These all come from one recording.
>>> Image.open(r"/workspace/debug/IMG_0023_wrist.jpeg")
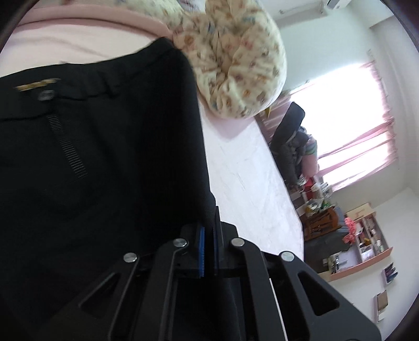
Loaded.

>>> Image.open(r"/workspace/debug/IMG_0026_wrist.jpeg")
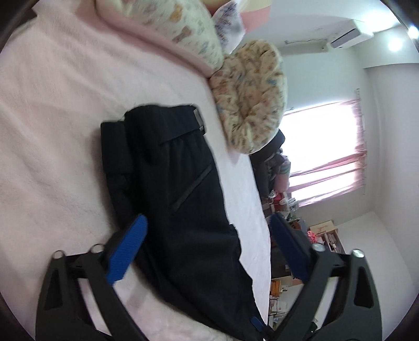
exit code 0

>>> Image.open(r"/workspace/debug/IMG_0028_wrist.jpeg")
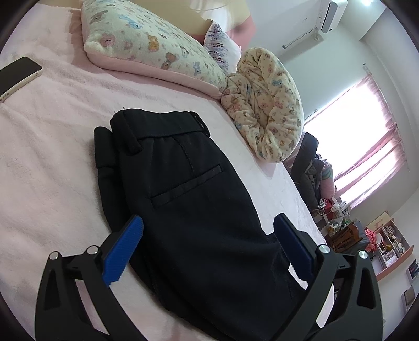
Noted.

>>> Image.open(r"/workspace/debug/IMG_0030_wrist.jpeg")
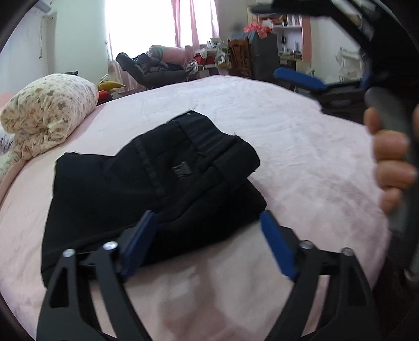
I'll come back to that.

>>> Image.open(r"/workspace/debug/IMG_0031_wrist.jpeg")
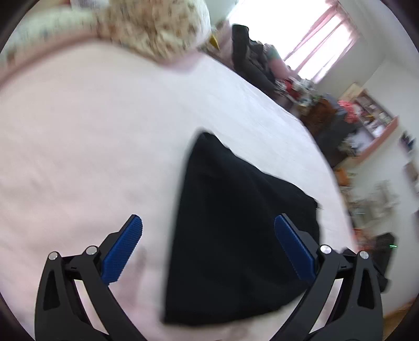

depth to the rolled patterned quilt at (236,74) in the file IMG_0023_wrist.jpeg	0.42 metres
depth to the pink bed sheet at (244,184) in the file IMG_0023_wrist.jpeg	0.49 metres
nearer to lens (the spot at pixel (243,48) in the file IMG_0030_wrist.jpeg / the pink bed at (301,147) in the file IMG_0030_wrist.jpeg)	The pink bed at (301,147) in the file IMG_0030_wrist.jpeg
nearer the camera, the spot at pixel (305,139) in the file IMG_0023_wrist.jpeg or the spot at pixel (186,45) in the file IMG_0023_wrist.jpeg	The spot at pixel (186,45) in the file IMG_0023_wrist.jpeg
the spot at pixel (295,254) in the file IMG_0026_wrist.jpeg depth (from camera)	0.07 metres
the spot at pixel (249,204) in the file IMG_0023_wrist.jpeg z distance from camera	0.47 metres
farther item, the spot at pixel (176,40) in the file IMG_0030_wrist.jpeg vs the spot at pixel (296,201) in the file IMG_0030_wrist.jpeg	The spot at pixel (176,40) in the file IMG_0030_wrist.jpeg
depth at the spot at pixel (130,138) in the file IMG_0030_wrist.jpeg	0.40 metres
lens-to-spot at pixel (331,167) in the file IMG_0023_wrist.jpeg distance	2.01 metres
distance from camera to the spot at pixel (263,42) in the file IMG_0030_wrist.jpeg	1.32 metres
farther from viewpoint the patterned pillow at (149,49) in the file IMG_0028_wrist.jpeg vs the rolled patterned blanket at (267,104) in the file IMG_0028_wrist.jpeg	The rolled patterned blanket
